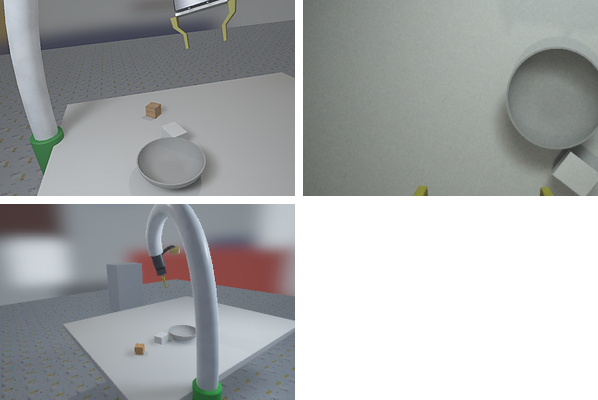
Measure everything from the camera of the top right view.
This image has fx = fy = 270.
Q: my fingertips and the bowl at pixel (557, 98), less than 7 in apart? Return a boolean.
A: False
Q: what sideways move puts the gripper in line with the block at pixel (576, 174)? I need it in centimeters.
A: 13 cm to the right.
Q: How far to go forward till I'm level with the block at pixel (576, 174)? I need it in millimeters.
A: 187 mm.
